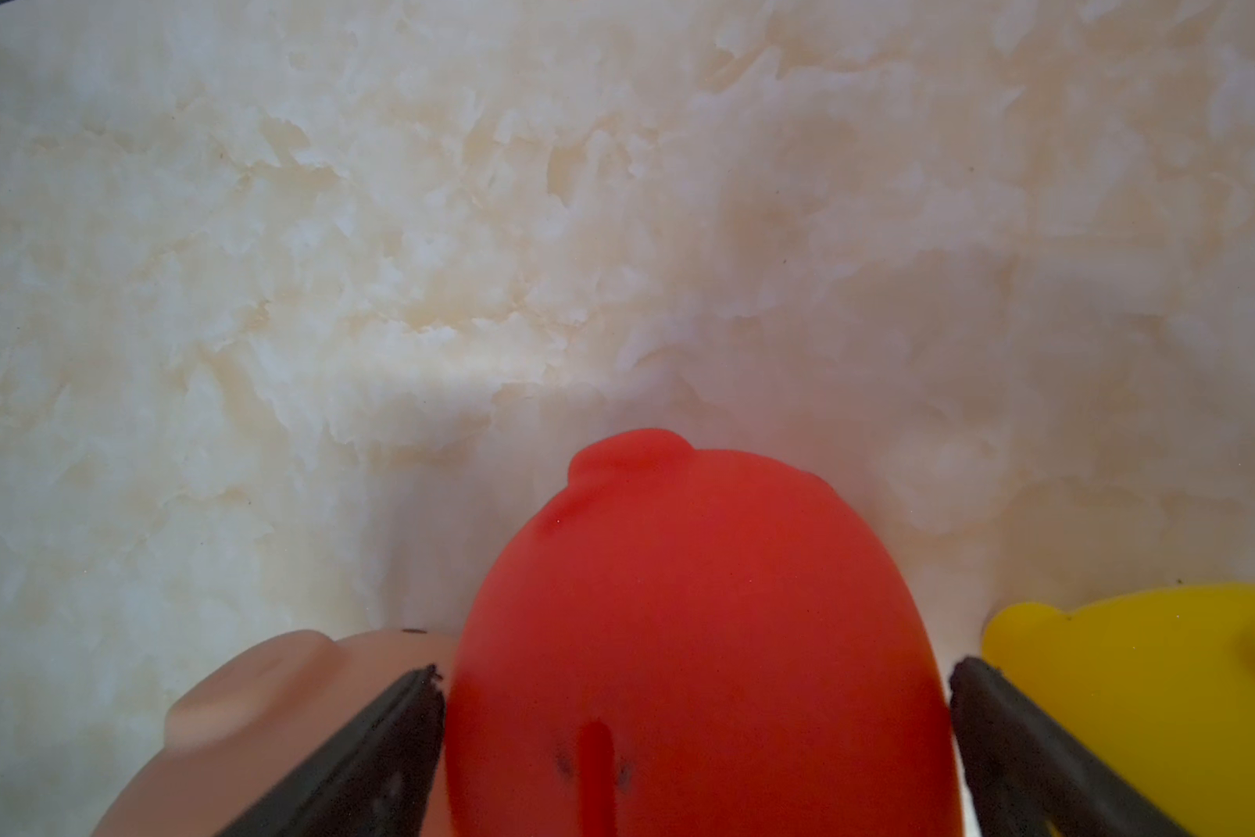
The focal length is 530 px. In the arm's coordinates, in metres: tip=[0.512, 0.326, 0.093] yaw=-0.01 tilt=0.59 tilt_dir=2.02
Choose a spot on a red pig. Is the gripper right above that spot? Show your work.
Red pig: pixel (695, 637)
Spot straight below the gripper: (697, 697)
Offset right in the picture ≈ 0.004 m
Offset up in the picture ≈ 0.015 m
Picture right, in the arm's axes = (cos(yaw), sin(yaw)) = (cos(-0.01), sin(-0.01)) = (1.000, -0.010)
Picture up, in the arm's axes = (-sin(yaw), cos(yaw)) = (0.010, 1.000)
Move = offset right · picture right + offset up · picture up = 0.004 · (1.000, -0.010) + 0.015 · (0.010, 1.000) = (0.004, 0.015) m
New position = tip + move = (0.512, 0.326) + (0.004, 0.015) = (0.516, 0.341) m
Distance to move = √(0.004² + 0.015²) = 0.016 m
Lined up (within 0.02 m)? 0.016 < 0.02, so yes
